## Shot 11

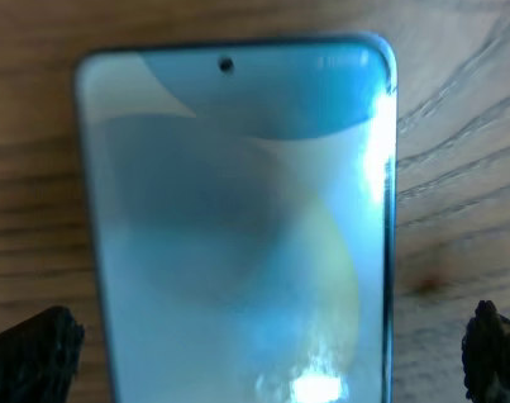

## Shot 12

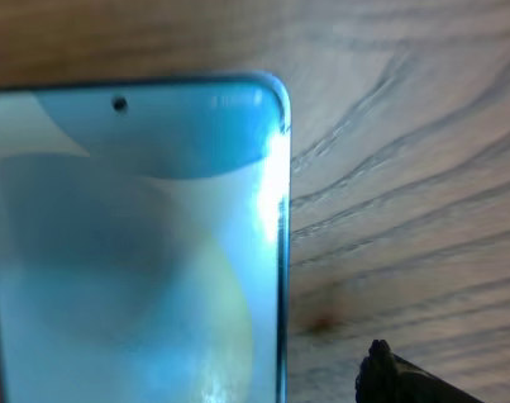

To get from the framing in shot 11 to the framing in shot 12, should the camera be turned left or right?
right
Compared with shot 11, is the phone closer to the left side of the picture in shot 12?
yes
